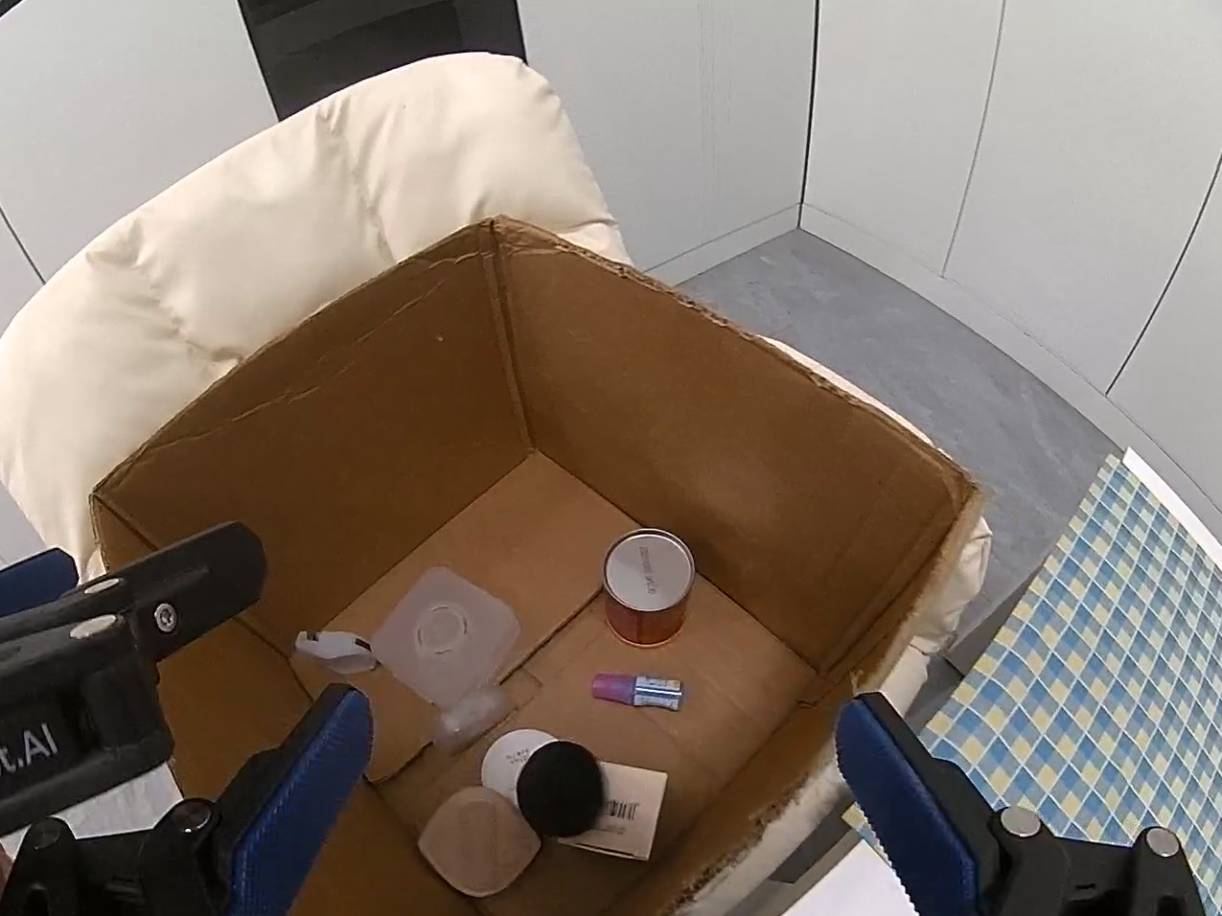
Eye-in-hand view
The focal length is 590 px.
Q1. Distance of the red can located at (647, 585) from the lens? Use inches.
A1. 13.5 inches

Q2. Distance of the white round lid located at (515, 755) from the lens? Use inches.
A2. 13.1 inches

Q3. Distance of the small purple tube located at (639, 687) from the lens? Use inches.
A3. 13.8 inches

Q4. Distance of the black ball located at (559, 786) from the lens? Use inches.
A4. 11.6 inches

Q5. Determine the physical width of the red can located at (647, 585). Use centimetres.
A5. 5.2 centimetres

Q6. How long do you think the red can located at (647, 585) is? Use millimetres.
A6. 76 millimetres

